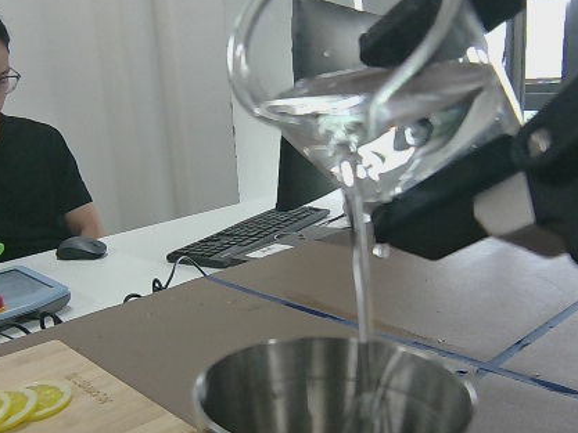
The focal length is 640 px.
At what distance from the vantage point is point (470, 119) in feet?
0.617

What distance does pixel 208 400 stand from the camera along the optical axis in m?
0.235

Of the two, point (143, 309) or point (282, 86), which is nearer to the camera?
point (282, 86)

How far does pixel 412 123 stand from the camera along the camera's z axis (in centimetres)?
19.0

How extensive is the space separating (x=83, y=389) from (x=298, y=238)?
65.7 centimetres

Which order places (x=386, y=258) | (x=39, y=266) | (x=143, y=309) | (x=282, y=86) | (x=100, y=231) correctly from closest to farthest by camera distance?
1. (x=282, y=86)
2. (x=143, y=309)
3. (x=386, y=258)
4. (x=39, y=266)
5. (x=100, y=231)

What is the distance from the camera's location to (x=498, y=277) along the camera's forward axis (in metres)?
0.762

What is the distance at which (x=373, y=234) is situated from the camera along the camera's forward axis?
0.218 metres

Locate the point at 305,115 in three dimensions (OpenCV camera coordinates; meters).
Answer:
(0.005, -0.031, 0.200)

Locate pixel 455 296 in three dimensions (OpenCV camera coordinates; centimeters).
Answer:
(18.3, 8.9, 70.9)

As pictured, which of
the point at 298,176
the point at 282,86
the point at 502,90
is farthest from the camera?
the point at 298,176

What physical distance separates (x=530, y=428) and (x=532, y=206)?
33.4 cm

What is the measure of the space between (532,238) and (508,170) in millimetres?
20

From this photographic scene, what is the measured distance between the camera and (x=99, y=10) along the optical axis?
274.3cm

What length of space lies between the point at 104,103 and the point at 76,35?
294 mm

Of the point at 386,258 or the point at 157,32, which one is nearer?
the point at 386,258

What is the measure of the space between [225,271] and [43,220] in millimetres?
937

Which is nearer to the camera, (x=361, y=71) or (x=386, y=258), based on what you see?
(x=361, y=71)

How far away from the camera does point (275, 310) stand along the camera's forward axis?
2.286 ft

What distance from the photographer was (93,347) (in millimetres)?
626

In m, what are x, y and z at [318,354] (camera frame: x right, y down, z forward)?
(0.012, 0.055, 0.254)

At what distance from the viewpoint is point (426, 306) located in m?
0.686

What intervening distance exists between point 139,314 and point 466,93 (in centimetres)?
58.3
